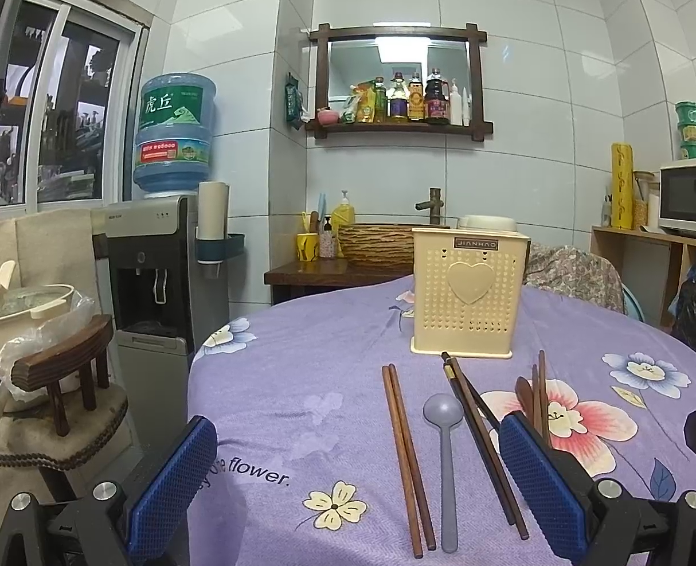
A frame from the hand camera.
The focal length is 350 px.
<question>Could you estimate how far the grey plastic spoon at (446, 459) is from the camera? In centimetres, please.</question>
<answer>22.7 cm</answer>
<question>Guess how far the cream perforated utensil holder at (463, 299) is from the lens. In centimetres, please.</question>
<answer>40.4 cm</answer>
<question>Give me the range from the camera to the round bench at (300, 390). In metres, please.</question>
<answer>0.337 m</answer>
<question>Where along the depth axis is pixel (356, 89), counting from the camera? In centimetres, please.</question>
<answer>130.8 cm</answer>
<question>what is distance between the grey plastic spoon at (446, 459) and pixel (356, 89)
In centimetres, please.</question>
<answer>143.2 cm</answer>
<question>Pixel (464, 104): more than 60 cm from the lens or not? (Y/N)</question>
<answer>Y</answer>
